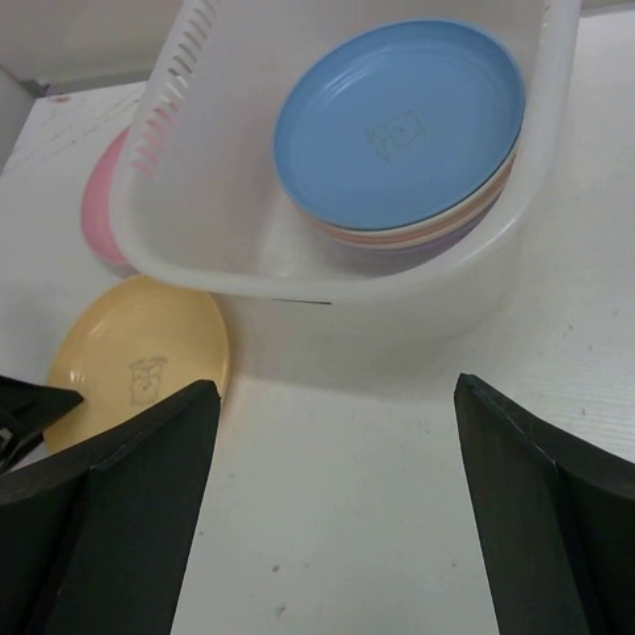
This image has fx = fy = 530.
Do you know how wide the plate @ (402, 119) is in centimetres? Leave out the unit.
19.2
Camera distance of the white plastic bin @ (203, 214) in centimetres? Leave out the unit.
41.5
